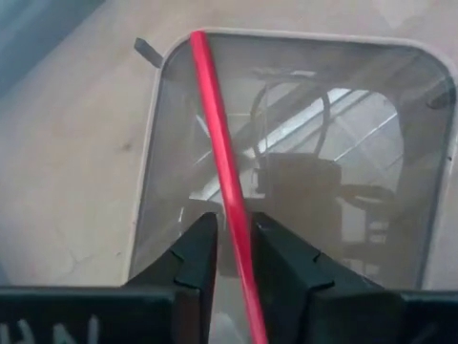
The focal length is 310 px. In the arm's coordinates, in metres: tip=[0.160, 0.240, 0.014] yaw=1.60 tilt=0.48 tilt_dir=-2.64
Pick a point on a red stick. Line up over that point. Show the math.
Red stick: at (222, 172)
Where the gripper would land: (239, 226)
Offset right in the image ≈ -0.006 m
Offset up in the image ≈ 0.021 m
Image right, in the arm's axes = (cos(yaw), sin(yaw)) = (cos(1.60), sin(1.60)) = (-0.029, 1.000)
Image up, in the arm's axes = (-sin(yaw), cos(yaw)) = (-1.000, -0.029)
Move = offset right * image right + offset up * image up = -0.006 * (-0.029, 1.000) + 0.021 * (-1.000, -0.029) = (-0.021, -0.007) m
Goal = tip + move = (0.160, 0.240) + (-0.021, -0.007) = (0.139, 0.233) m
Distance to move = sqrt((-0.021)^2 + (-0.007)^2) = 0.022 m
Lined up before the move (within 0.02 m)? 0.022 >= 0.02, so no
